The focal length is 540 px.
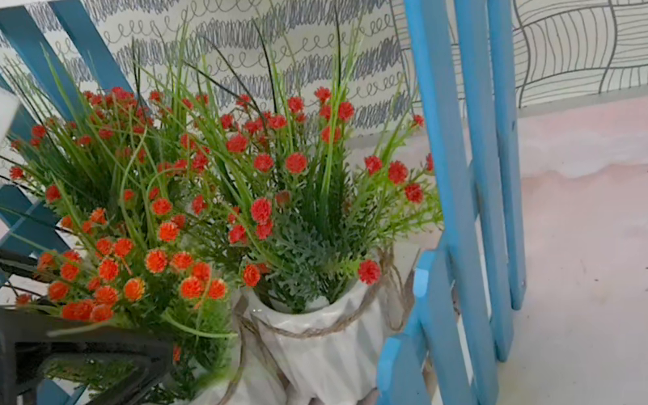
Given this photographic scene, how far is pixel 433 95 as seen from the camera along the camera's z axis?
7.19 inches

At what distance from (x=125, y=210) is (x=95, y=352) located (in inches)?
4.58

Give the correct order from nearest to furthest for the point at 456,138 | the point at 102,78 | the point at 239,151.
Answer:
1. the point at 456,138
2. the point at 239,151
3. the point at 102,78

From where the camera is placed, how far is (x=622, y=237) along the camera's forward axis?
1.277ft

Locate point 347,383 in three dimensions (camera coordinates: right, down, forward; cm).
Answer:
(1.3, 10.2, 32.7)

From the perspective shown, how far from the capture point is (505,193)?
0.304 m

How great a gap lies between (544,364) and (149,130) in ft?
0.928

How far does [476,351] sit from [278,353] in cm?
10.9

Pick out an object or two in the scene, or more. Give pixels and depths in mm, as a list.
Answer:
- rack (451, 82): 191 mm

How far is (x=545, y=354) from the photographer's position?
0.346m

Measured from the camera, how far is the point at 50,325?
0.625ft

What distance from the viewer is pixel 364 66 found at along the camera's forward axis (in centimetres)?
52.3

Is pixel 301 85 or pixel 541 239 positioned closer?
pixel 541 239

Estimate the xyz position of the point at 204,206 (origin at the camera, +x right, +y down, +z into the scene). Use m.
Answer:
(-0.064, 0.002, 0.284)

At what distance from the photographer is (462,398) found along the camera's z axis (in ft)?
0.851

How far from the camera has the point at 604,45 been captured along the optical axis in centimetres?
48.6

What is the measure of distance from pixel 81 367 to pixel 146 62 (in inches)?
15.26

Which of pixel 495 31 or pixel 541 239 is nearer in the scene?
pixel 495 31
